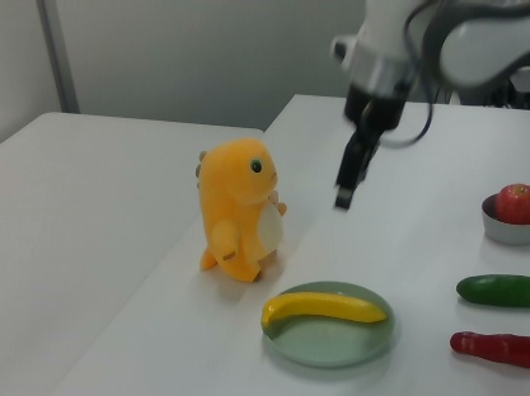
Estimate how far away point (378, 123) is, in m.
0.98
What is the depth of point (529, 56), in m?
0.81
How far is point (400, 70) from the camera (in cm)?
92.8
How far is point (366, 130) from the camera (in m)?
0.99
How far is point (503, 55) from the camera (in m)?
0.80
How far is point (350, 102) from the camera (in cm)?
98.8
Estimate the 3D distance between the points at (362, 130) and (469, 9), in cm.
22.3
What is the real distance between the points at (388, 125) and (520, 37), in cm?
22.0
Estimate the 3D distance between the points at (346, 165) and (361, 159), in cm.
2.2
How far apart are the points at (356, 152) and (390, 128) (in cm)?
5.9
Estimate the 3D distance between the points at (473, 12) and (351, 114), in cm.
22.6
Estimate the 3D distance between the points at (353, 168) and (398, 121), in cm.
8.5
